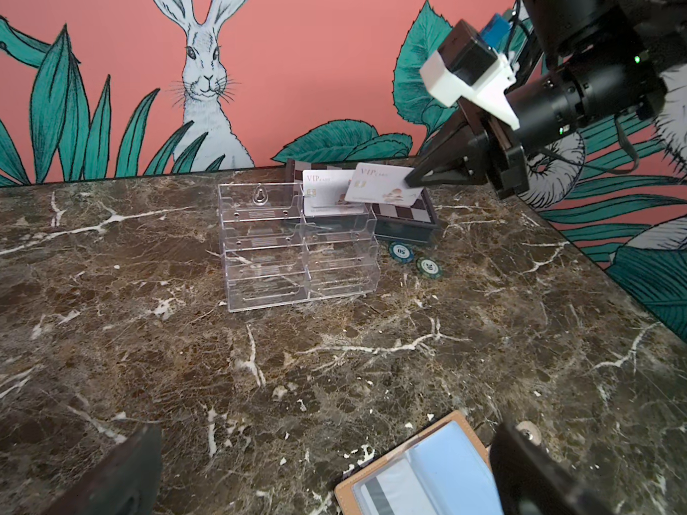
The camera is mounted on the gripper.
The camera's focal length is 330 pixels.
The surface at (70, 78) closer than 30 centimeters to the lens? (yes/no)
No.
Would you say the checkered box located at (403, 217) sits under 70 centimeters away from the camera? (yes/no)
Yes.
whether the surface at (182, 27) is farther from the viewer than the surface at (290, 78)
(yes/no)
No.
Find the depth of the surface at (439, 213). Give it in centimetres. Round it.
Roughly 63 centimeters.
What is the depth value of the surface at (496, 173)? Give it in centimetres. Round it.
Roughly 33 centimeters.
